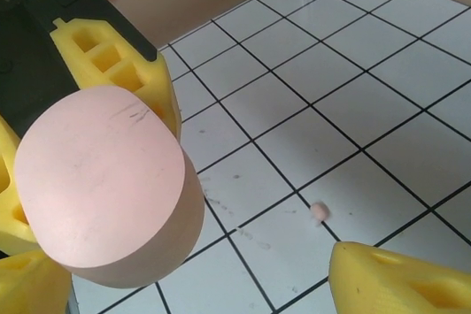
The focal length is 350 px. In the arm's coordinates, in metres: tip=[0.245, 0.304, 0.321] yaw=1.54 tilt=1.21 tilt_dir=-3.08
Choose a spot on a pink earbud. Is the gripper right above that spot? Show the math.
Pink earbud: at (320, 211)
Going straight down, the gripper lands at: (199, 262)
Error right in the picture ≈ 0.070 m
Error up in the picture ≈ 0.164 m
Picture right, in the arm's axes = (cos(yaw), sin(yaw)) = (cos(1.54), sin(1.54)) = (0.031, 1.000)
Picture up, in the arm's axes = (-sin(yaw), cos(yaw)) = (-1.000, 0.031)
Move = error right · picture right + error up · picture up = 0.070 · (0.031, 1.000) + 0.164 · (-1.000, 0.031) = (-0.162, 0.075) m
Target = tip + move = (0.245, 0.304) + (-0.162, 0.075) = (0.083, 0.379) m
Length of the move = √((-0.162)² + 0.075²) = 0.179 m
Lined up (within 0.02 m)? 0.179 ≥ 0.02, so no
